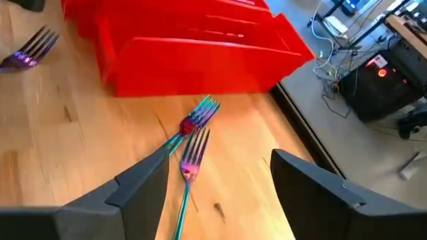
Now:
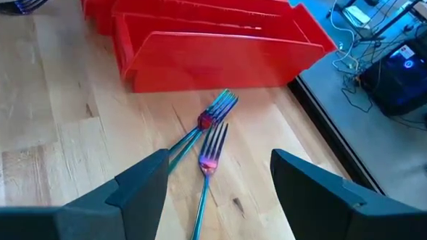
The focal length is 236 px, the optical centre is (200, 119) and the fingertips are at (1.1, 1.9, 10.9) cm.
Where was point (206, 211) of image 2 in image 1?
[186, 216]
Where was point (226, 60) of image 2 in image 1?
[209, 66]
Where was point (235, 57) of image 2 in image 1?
[217, 64]
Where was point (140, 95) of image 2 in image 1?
[121, 100]
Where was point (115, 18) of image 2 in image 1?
[97, 22]
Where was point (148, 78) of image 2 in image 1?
[129, 83]
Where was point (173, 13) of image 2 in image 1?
[157, 18]
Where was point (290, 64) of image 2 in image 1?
[271, 71]
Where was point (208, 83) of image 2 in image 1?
[191, 89]
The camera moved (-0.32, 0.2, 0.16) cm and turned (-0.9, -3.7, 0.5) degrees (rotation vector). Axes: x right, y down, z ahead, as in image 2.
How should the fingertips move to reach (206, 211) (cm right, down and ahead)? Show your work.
In image 1: (186, 216)
Lens distortion: small
Without the rotation = (186, 216) rotated by (0.9, 3.7, -0.5) degrees = (202, 212)
Shift in x = 202 - 206 = -4 px, too small to triangulate
Depth: about 23.9 cm
Right of the camera = (x - centre x) * depth / focal length = (206 - 200) * 23.9 / 236 = 0.6 cm
Down from the camera = (y - centre y) * depth / focal length = (211 - 119) * 23.9 / 236 = 9.3 cm
Offset = (right, down, depth) - fingertips = (0.6, 9.3, 23.9) - (1.1, 1.9, 10.9) = (-0.5, 7.4, 13.0) cm
Would closing now pinch that exact spot? no
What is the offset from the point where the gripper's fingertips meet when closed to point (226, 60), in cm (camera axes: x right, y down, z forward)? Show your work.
In image 1: (209, 66)
Lens distortion: small
Without the rotation = (209, 66) rotated by (0.9, 3.7, -0.5) degrees = (224, 62)
Shift in x = 224 - 226 = -2 px, too small to triangulate
Depth: about 26.8 cm
Right of the camera = (x - centre x) * depth / focal length = (226 - 200) * 26.8 / 236 = 3.0 cm
Down from the camera = (y - centre y) * depth / focal length = (60 - 119) * 26.8 / 236 = -6.7 cm
Offset = (right, down, depth) - fingertips = (3.0, -6.7, 26.8) - (1.1, 1.9, 10.9) = (1.9, -8.6, 15.9) cm
Would closing now pinch that exact spot? no
